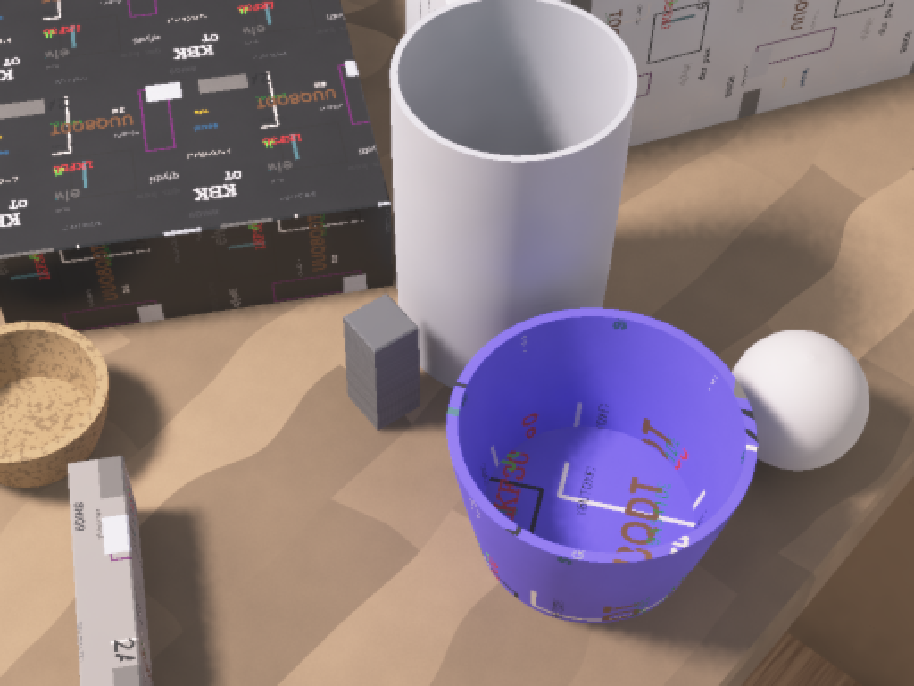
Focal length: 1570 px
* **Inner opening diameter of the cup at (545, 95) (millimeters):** 86
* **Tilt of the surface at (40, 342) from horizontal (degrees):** 80
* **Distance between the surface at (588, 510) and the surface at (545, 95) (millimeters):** 170
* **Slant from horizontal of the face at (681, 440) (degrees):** 79
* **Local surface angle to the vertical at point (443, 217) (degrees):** 0
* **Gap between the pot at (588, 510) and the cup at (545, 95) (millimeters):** 9
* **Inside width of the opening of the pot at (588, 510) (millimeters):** 106
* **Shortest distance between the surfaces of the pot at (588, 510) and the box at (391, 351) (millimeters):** 34
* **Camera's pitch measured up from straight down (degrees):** 38
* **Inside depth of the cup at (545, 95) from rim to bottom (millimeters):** 136
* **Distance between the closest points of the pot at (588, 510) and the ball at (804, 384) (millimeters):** 16
